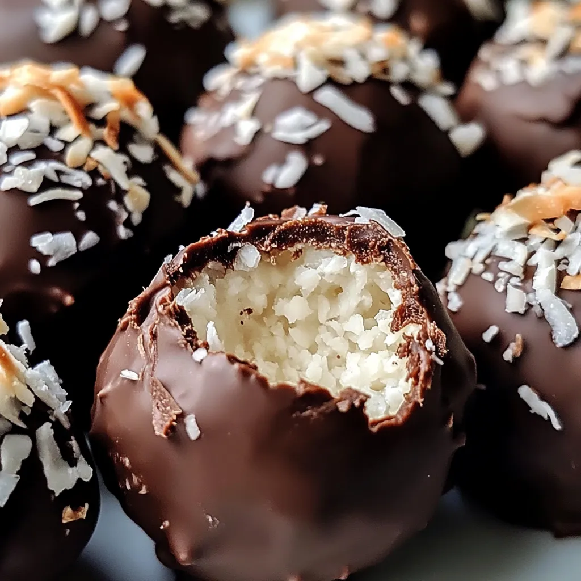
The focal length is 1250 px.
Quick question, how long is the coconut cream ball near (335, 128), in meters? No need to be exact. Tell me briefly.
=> The maximum extent of the coconut cream ball near (335, 128) is roughly 0.03 metres.
